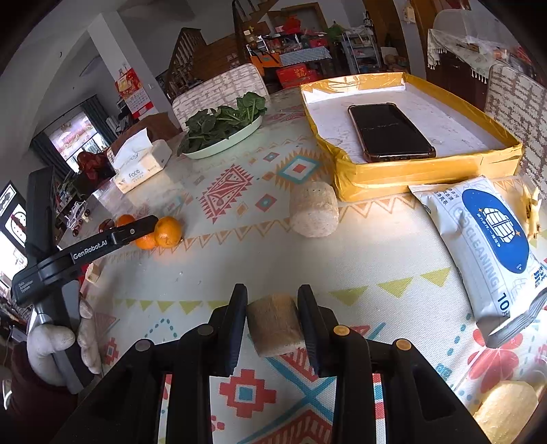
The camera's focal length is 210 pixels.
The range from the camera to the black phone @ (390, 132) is 0.19 meters.
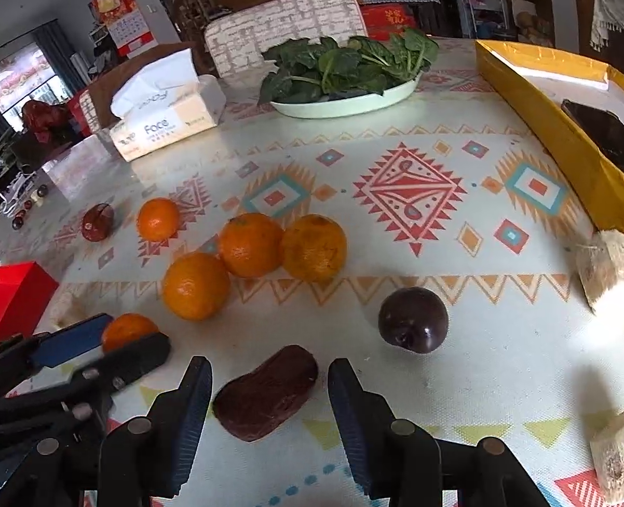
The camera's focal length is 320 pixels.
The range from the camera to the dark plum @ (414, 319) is 0.11 meters.
